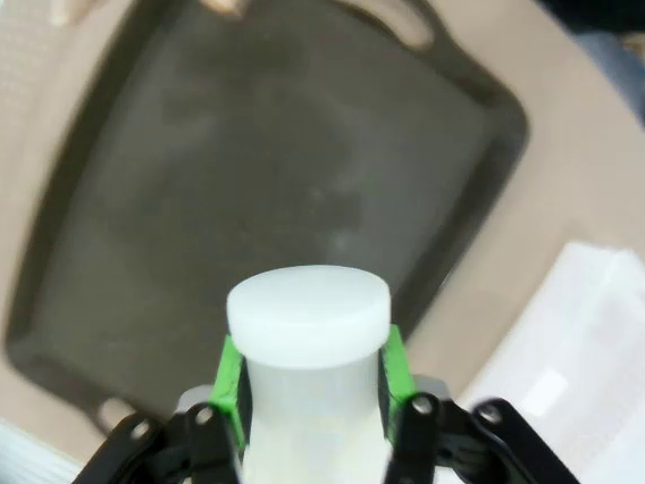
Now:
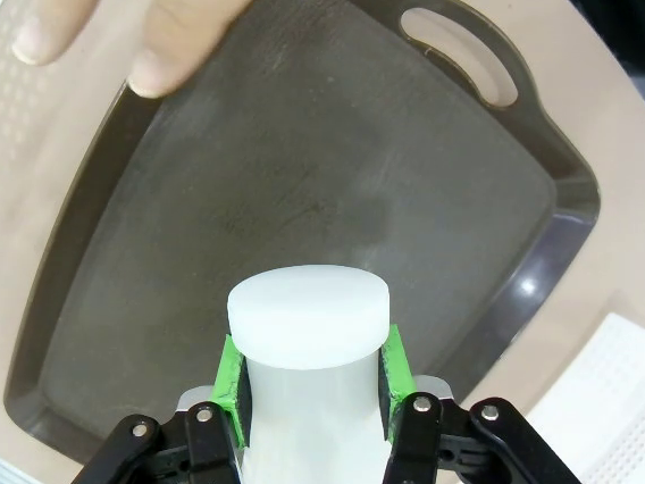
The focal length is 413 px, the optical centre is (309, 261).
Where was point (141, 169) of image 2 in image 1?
[118, 124]
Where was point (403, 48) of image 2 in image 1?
[327, 6]
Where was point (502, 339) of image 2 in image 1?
[451, 259]
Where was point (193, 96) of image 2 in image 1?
[159, 61]
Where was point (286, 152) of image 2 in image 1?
[236, 100]
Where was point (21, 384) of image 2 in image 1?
[15, 331]
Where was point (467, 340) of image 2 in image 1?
[419, 265]
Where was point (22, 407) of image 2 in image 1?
[15, 353]
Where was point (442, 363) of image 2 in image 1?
[398, 289]
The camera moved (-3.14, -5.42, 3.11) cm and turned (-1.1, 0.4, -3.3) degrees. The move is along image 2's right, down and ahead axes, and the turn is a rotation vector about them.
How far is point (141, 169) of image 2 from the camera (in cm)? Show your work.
Match in image 1: (118, 124)
Lens distortion: too large to triangulate
Estimated depth ≈ 22.1 cm
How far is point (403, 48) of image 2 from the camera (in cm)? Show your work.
Match in image 1: (327, 6)
Lens distortion: too large to triangulate
Estimated depth ≈ 21.2 cm
